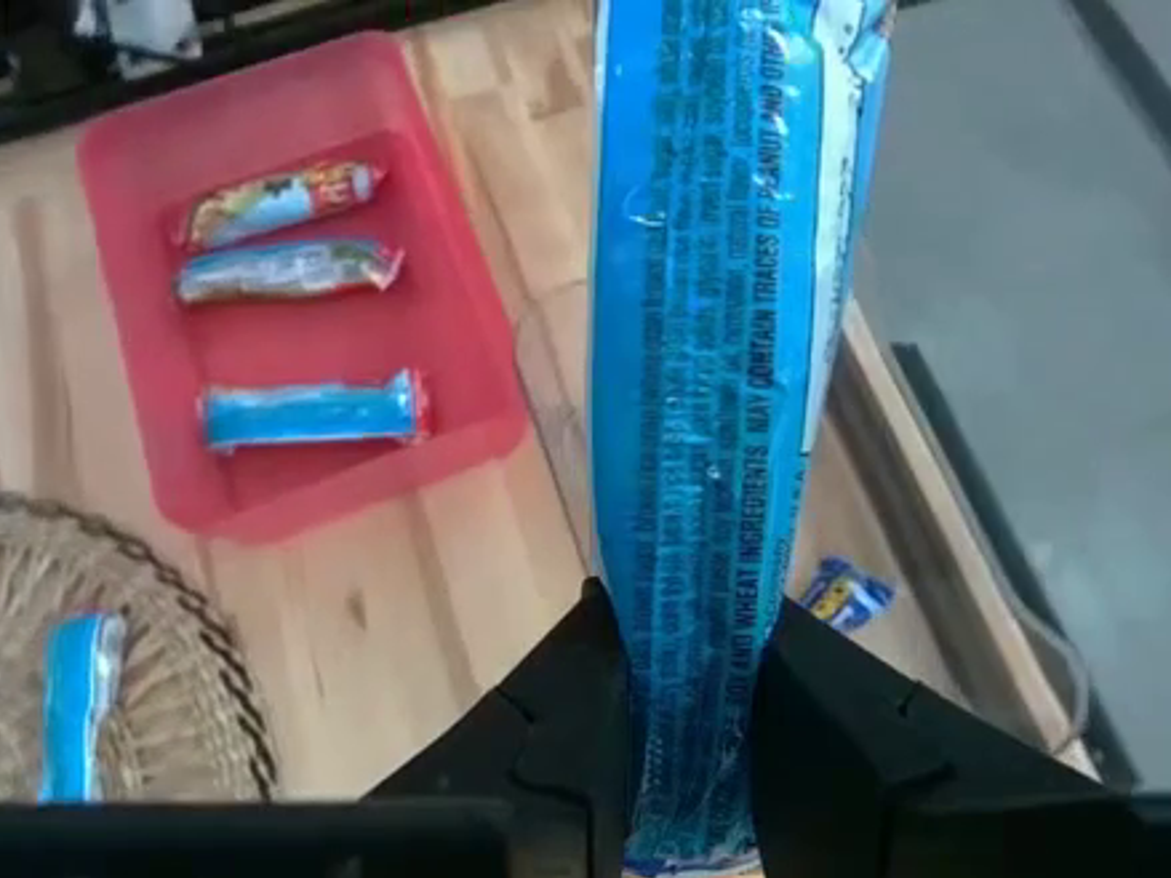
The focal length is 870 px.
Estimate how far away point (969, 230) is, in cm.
150.0
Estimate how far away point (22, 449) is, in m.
0.479
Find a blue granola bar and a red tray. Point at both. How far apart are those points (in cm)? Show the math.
Blue granola bar: at (713, 350), depth ≈ 7.9 cm
Red tray: at (313, 340), depth ≈ 49.7 cm
Offset across the image ≈ 19.3 cm
Depth offset = 49.7 − 7.9 = 41.8 cm
Distance = √(offset across the image² + depth offset²) = √(19.3² + 41.8²) = 46.0 cm
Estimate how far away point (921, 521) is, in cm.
44.5
